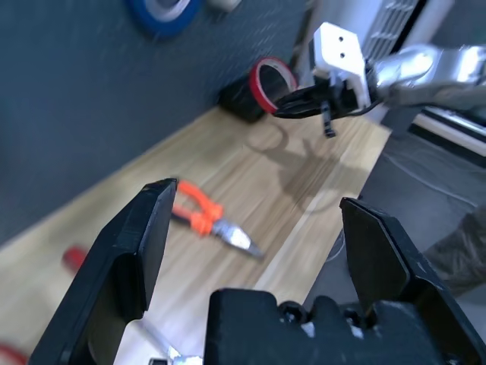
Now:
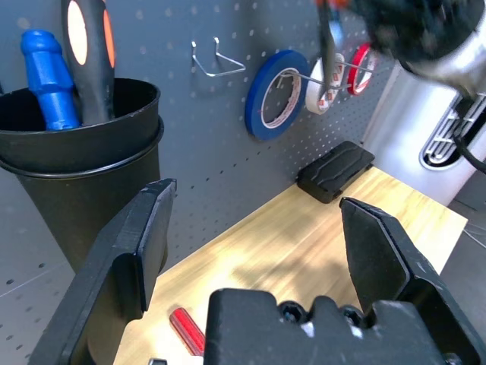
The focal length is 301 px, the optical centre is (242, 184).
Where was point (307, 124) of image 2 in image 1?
[218, 27]
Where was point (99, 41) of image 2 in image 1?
out of view
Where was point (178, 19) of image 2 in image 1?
out of view
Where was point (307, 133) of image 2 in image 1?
[219, 40]
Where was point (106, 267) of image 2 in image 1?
on the gripper
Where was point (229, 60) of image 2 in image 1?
out of view
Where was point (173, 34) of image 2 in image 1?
out of view
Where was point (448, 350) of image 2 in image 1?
on the gripper
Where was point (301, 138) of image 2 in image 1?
[212, 46]
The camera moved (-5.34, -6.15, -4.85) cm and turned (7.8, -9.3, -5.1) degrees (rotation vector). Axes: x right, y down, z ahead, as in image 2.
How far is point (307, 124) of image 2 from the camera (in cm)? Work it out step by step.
Match in image 1: (218, 27)
Lens distortion: small
Without the rotation = (218, 27) rotated by (-7.8, 9.3, 5.1) degrees = (278, 76)
Disparity in y = 76 - 124 = -48 px
Pixels from centre = 76 - 184 = -108 px
Depth = (focal length * move down - pixels from centre * move ahead) / disparity = (301 * (-6.15) - (-108) * (-4.85)) / (-48) = (-1851.15 - 523.8) / (-48) = -2374.95 / (-48) = 49.5 cm
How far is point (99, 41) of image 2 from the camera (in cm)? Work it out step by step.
Match in image 1: out of view, so can't triangulate
Depth: about 16.6 cm
